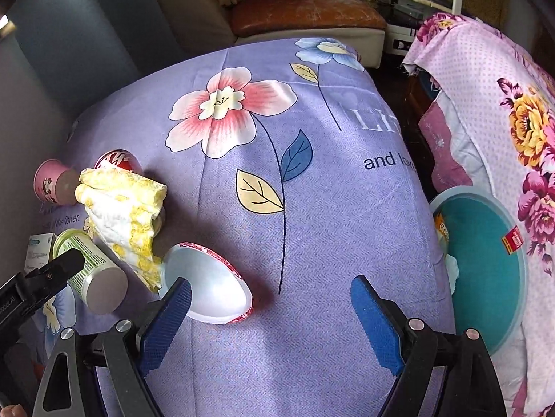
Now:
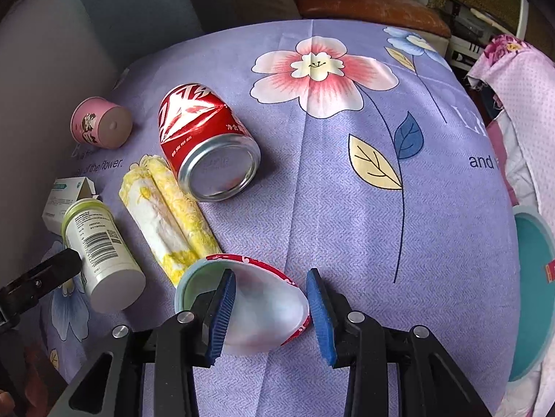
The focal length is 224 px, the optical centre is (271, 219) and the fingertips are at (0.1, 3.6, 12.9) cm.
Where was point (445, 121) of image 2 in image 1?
[340, 129]
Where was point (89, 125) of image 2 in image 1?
[48, 189]
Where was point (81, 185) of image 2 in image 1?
[51, 240]
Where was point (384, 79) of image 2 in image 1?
[282, 101]
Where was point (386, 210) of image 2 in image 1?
[267, 232]
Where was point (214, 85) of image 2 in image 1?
[140, 137]
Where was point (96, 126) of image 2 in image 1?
[53, 189]
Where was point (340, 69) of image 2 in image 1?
[240, 101]
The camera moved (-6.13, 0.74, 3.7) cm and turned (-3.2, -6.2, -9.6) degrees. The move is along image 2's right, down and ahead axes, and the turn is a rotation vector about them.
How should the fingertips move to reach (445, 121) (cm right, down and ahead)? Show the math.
In image 1: (340, 129)
Lens distortion: too large to triangulate
Depth by eye ≈ 14.7 cm
Right of the camera ≈ 16.4 cm
Down from the camera ≈ -9.2 cm
From the fingertips = (right, down, depth) − fingertips = (16.4, -9.2, 14.7) − (0.1, 3.6, 12.9) = (16.3, -12.8, 1.8) cm
If I closed now, would that point be between the fingertips? no
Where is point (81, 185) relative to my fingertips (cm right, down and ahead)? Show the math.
In image 1: (51, 240)
Lens distortion: too large to triangulate
Depth by eye ≈ 19.0 cm
Right of the camera ≈ -22.2 cm
Down from the camera ≈ -4.0 cm
From the fingertips = (right, down, depth) − fingertips = (-22.2, -4.0, 19.0) − (0.1, 3.6, 12.9) = (-22.3, -7.6, 6.1) cm
If I closed now, would that point be between the fingertips? no
